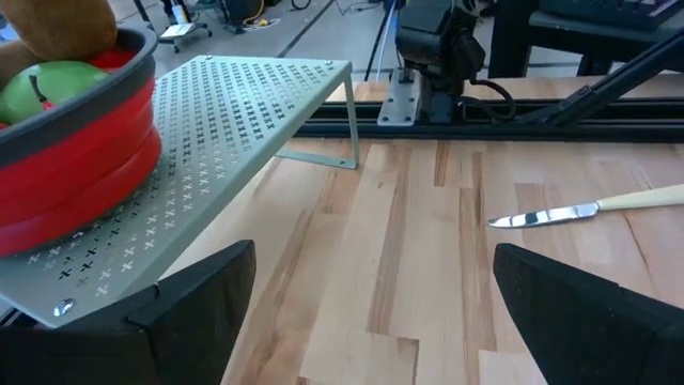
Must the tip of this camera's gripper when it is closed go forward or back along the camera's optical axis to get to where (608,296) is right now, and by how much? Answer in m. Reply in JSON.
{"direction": "back", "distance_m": 0.040}

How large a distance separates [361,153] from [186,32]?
371.6 centimetres

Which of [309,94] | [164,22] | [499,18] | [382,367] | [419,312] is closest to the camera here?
[382,367]

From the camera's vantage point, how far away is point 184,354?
0.07m

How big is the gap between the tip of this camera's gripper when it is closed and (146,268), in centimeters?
13.9

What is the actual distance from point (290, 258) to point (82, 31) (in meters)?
0.24

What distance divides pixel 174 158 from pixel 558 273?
0.837 ft

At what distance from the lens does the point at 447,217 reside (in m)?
0.36

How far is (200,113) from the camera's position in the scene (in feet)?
1.01

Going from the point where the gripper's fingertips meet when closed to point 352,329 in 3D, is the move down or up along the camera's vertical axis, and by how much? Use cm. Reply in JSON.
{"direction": "down", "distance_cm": 9.1}

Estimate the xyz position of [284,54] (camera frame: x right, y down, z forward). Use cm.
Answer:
(-53.8, -126.4, 308.0)

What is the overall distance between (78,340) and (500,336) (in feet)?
0.92

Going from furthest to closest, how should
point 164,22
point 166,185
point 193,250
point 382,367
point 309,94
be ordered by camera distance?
point 164,22 → point 193,250 → point 309,94 → point 382,367 → point 166,185

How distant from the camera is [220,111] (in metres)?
0.31

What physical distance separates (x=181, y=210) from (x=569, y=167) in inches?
15.68

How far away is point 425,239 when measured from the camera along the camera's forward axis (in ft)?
1.12

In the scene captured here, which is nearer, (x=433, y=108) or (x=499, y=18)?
(x=433, y=108)

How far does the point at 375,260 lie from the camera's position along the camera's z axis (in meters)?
0.33

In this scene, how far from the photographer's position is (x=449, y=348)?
0.856 ft

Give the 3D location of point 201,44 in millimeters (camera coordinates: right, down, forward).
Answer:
(-1490, -1569, 3564)

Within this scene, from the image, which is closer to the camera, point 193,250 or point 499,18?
point 193,250

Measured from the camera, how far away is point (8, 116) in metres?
0.20

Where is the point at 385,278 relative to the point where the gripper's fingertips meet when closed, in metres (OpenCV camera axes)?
(0.026, 0.056, 0.205)

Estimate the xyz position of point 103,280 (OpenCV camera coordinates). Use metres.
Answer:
(-0.127, 0.044, 0.179)

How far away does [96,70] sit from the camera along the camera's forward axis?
8.80 inches

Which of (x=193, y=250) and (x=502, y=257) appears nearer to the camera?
(x=502, y=257)

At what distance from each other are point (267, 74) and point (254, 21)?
4.09 m
